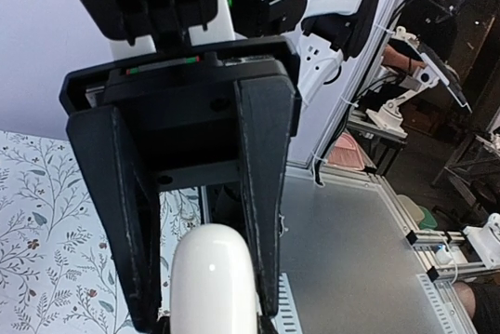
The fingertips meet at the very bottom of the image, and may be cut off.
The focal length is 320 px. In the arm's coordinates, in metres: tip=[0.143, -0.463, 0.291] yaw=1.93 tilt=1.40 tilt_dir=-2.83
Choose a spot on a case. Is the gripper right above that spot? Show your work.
Case: pixel (214, 323)
Where the gripper would land: (213, 329)
Error right in the picture ≈ -0.008 m
Error up in the picture ≈ -0.012 m
Picture right, in the arm's axes = (cos(yaw), sin(yaw)) = (cos(1.93), sin(1.93)) = (-0.352, 0.936)
Picture up, in the arm's axes = (-sin(yaw), cos(yaw)) = (-0.936, -0.352)
Move = error right * picture right + error up * picture up = -0.008 * (-0.352, 0.936) + (-0.012) * (-0.936, -0.352) = (0.014, -0.003) m
Target = tip + move = (0.143, -0.463) + (0.014, -0.003) = (0.157, -0.466) m
Distance to move = sqrt(0.014^2 + (-0.003)^2) = 0.014 m
Lined up (within 0.02 m)? 0.014 < 0.02, so yes
